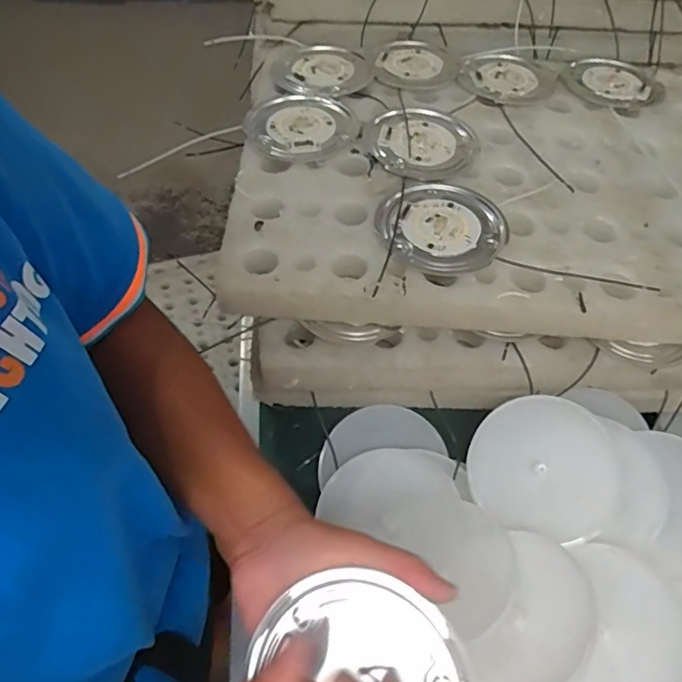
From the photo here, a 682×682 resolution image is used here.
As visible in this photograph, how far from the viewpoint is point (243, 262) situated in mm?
423

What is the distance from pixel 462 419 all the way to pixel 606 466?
122mm

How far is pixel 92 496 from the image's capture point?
224 millimetres

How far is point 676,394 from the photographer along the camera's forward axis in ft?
1.58

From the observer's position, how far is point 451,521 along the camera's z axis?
1.366ft

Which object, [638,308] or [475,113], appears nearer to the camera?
[638,308]

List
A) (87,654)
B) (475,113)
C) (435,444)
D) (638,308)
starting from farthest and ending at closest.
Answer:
(475,113)
(435,444)
(638,308)
(87,654)

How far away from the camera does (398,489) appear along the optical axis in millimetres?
435

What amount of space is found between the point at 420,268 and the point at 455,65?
307 mm

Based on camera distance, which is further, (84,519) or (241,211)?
(241,211)

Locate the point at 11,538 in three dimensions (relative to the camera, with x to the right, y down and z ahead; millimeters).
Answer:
(-117, 70, 194)

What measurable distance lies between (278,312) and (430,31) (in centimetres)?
43.8

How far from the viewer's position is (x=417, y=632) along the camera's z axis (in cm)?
26.3

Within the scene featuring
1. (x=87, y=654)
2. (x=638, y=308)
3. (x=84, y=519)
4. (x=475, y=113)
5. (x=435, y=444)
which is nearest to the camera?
(x=84, y=519)

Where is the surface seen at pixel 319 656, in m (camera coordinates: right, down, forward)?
(-0.011, 0.154, 0.267)

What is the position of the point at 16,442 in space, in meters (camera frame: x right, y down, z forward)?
(-0.117, 0.037, 0.198)

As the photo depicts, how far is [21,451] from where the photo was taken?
199 mm

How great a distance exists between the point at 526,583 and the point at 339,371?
199mm

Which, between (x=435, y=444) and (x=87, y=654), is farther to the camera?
(x=435, y=444)

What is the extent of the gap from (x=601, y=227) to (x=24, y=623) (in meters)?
0.47

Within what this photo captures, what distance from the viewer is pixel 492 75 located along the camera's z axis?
23.16 inches

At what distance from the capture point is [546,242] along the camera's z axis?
450mm

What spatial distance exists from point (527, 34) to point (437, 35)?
107 millimetres
